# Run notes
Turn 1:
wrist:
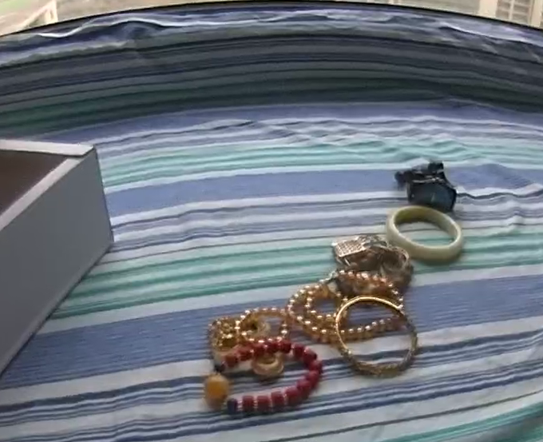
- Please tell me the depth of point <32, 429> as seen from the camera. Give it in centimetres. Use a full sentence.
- The estimated depth of point <32, 429> from the camera is 28.0 centimetres.
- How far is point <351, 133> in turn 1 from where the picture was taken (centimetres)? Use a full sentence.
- Looking through the camera, point <351, 133> in turn 1 is about 65.3 centimetres away.
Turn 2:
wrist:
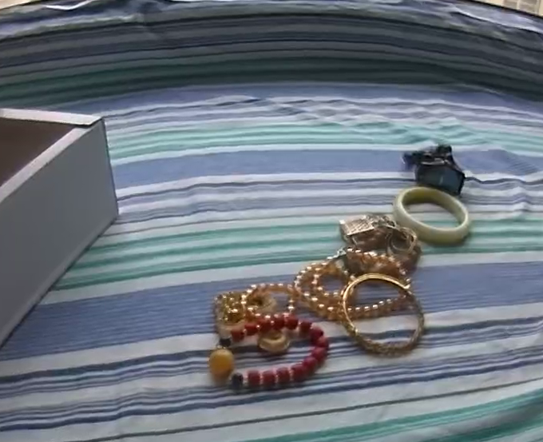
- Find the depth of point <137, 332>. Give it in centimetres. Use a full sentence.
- Point <137, 332> sits 33.4 centimetres from the camera.
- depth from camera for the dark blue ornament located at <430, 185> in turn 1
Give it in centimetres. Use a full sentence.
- The camera is separated from the dark blue ornament located at <430, 185> in turn 1 by 49.1 centimetres.
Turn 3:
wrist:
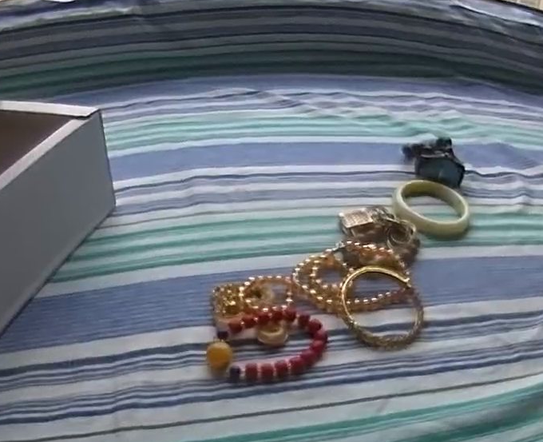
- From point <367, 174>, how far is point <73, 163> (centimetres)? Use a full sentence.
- Point <367, 174> and point <73, 163> sit about 28.7 centimetres from each other.
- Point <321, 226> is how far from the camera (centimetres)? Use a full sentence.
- Along the camera's viewing axis, point <321, 226> is 43.1 centimetres out.
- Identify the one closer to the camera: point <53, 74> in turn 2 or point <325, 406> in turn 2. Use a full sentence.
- Checking point <53, 74> in turn 2 against point <325, 406> in turn 2, the one with less depth is point <325, 406> in turn 2.
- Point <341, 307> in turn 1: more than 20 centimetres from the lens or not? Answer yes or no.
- yes
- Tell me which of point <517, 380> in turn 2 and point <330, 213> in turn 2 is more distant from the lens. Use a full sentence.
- Between point <330, 213> in turn 2 and point <517, 380> in turn 2, the one that lies farther from the camera is point <330, 213> in turn 2.
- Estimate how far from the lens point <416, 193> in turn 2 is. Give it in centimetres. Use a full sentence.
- From where the picture was taken, point <416, 193> in turn 2 is about 48.4 centimetres away.
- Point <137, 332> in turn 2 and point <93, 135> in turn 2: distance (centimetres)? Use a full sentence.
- Point <137, 332> in turn 2 and point <93, 135> in turn 2 sit about 16.5 centimetres from each other.
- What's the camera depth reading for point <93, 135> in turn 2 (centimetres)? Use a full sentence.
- Judging by eye, point <93, 135> in turn 2 is 38.1 centimetres from the camera.
